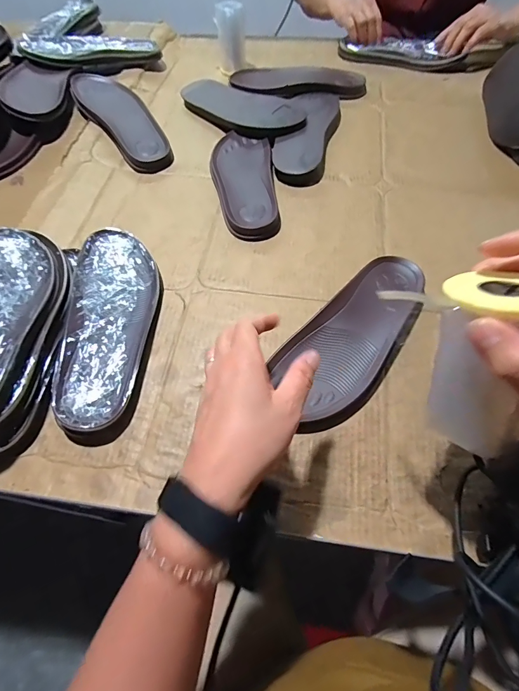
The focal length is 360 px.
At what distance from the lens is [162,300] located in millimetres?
442

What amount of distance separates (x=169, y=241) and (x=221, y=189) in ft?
0.377

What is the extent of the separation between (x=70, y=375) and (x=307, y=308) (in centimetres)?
27.0

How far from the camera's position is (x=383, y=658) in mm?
335

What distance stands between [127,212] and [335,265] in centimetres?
32.2

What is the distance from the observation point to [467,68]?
0.743m

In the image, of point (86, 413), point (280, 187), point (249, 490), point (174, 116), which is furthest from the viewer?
point (174, 116)

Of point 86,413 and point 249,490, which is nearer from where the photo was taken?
point 249,490

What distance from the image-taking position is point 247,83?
27.10 inches

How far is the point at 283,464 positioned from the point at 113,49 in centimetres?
83.1

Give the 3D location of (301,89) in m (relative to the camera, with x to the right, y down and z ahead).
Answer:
(0.081, -0.493, 0.696)

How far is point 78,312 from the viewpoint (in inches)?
15.74

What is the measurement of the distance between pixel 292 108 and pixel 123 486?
63.7 cm

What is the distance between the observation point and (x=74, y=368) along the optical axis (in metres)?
0.370

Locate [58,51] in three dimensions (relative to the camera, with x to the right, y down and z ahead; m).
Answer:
(-0.369, -0.542, 0.664)

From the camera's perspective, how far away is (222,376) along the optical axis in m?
0.247

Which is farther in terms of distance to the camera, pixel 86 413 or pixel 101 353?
pixel 101 353

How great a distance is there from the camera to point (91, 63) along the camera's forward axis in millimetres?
698

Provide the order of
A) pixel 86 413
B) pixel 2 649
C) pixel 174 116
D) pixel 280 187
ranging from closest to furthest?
pixel 86 413 → pixel 280 187 → pixel 174 116 → pixel 2 649

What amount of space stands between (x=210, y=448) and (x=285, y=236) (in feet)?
1.171

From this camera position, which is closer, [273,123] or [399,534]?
[399,534]

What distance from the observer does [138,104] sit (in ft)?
2.065

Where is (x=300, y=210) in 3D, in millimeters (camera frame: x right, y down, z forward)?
(60, -196, 526)
